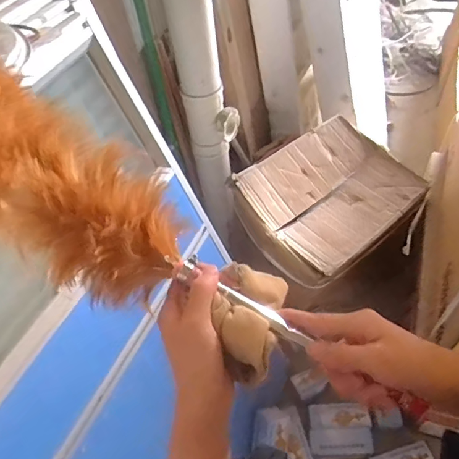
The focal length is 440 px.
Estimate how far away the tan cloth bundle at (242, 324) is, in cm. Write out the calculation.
Edge pixels: (259, 271), (236, 382)
Real size ≈ 9.5 cm
Size in the image = √((259 − 236)² + (382 − 271)²) = 113 px
Depth = focal length × real size ÷ size in the image = 440 × 9.5 ÷ 113 = 37.0 cm
